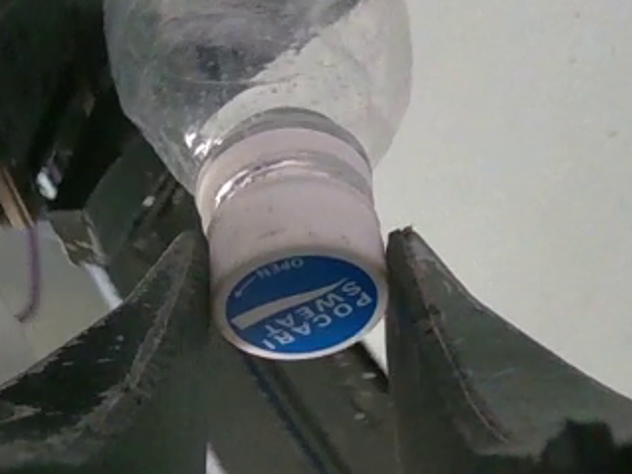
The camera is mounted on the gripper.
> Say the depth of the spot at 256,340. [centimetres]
approximately 13.6 cm
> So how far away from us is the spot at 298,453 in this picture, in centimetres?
approximately 45.7 cm
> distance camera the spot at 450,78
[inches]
approximately 15.6 in
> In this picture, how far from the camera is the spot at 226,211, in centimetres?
approximately 13.6 cm
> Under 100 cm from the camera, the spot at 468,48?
yes
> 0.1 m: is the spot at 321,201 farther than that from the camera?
yes
